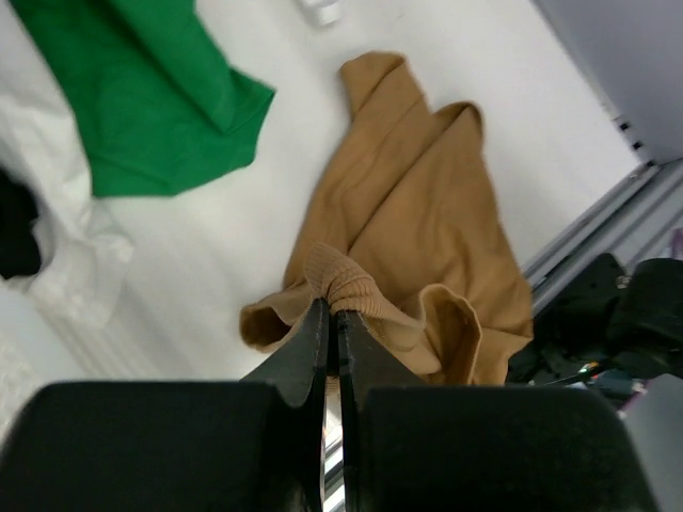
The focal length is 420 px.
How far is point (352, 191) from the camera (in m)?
0.383
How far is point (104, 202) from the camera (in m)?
0.331
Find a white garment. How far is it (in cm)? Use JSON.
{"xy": [86, 253], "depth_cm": 31.3}
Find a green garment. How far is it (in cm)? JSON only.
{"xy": [169, 120], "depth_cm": 34.2}
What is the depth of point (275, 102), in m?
0.388
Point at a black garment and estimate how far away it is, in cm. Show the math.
Pixel: (19, 255)
Edges: (20, 185), (20, 275)
Size in pixels = 275 - 185 = 90 px
Physical size: about 6.5 cm
Distance = focal length * physical size / size in pixels = 420 * 6.5 / 90 = 30.3 cm
